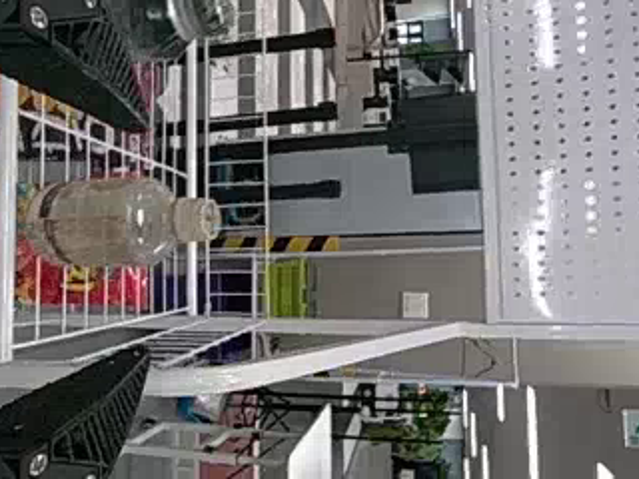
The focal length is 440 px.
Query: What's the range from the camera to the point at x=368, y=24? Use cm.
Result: about 731.3 cm
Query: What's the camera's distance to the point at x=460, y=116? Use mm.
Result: about 1386 mm
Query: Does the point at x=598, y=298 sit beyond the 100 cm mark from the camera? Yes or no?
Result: no
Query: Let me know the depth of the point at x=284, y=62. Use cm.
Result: about 372.3 cm
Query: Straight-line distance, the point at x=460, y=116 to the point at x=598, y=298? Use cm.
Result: about 106.5 cm
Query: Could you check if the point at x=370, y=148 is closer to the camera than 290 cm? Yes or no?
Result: yes
